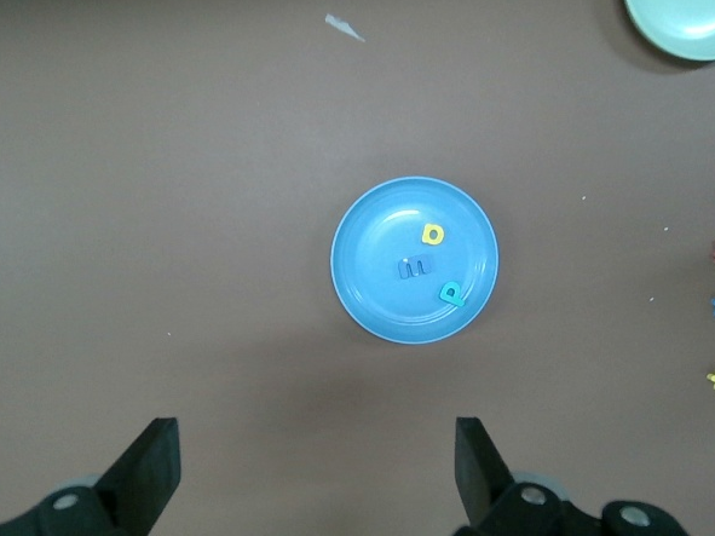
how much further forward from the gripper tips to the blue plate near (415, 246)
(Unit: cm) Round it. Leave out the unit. 41
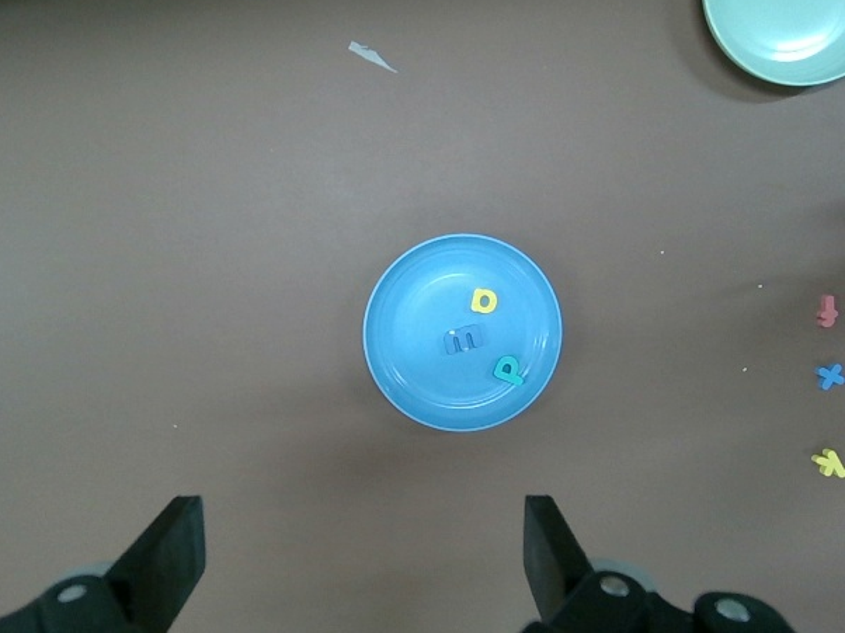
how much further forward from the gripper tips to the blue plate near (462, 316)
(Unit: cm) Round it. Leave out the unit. 39
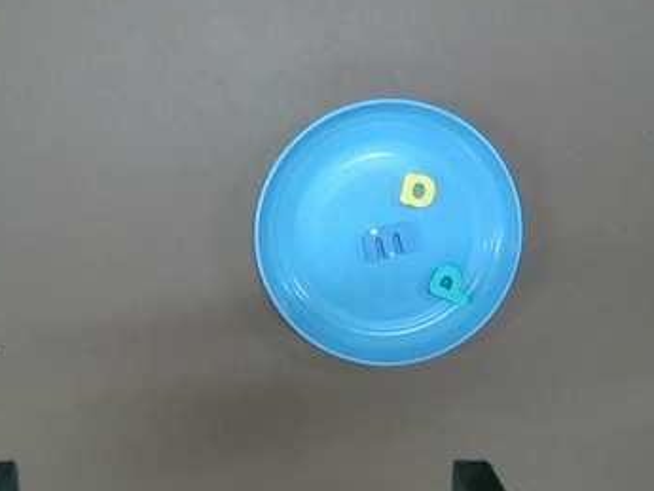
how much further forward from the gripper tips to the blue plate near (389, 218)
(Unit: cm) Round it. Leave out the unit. 39
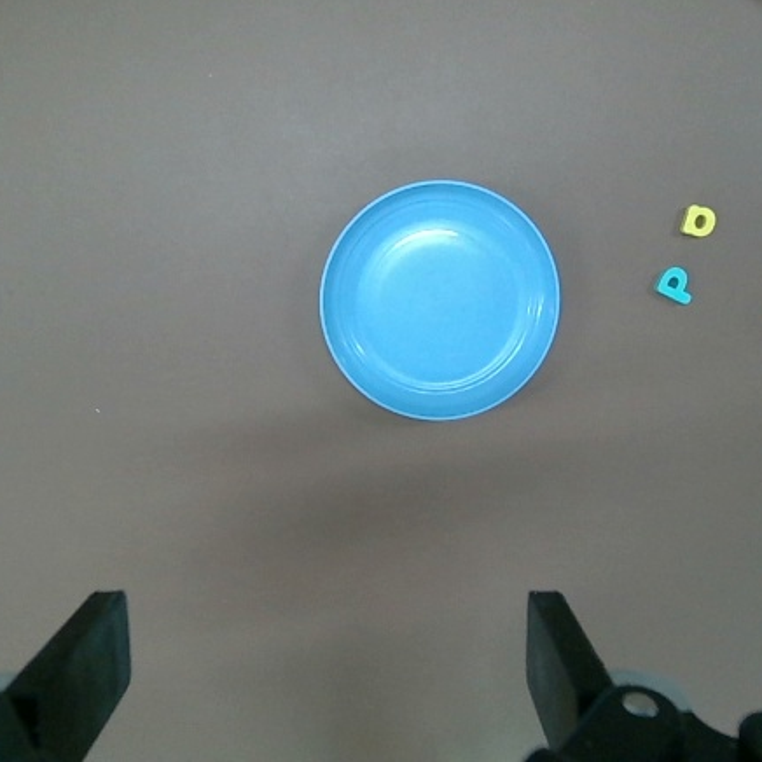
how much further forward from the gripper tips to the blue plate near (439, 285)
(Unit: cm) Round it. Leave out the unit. 41
